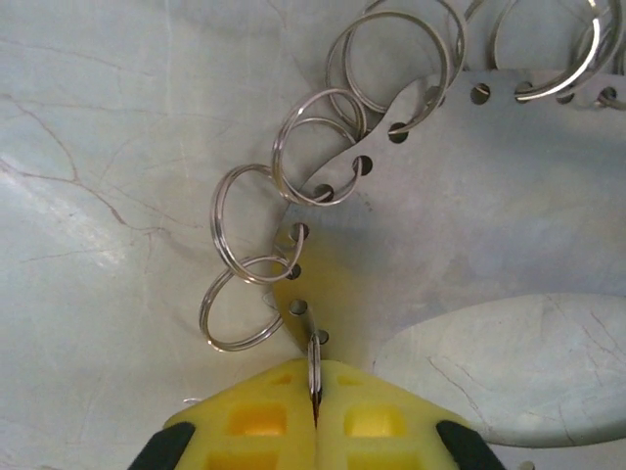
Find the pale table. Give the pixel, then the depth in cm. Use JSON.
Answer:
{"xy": [98, 147], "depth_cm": 7.2}

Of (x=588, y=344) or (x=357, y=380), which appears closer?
(x=357, y=380)

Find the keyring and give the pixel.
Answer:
[428, 113]

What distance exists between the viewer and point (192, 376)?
9.1 cm

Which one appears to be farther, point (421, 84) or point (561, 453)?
point (561, 453)

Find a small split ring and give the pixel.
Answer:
(314, 360)

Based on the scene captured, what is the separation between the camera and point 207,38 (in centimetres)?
7.0

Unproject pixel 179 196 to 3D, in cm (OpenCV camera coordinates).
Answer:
(-2.6, -0.8, 7.7)

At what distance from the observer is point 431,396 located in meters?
0.106

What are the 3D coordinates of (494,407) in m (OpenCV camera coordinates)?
(0.055, 0.050, 0.112)

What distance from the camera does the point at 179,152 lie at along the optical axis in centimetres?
7.5

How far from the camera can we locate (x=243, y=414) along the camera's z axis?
71mm

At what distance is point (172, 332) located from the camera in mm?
87

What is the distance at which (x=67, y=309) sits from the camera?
0.081m

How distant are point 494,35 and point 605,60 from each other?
27mm

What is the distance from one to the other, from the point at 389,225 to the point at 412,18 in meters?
0.042

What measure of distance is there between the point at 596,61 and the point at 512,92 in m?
0.021

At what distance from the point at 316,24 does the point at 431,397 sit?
0.097 meters

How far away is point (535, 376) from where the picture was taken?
0.365 feet
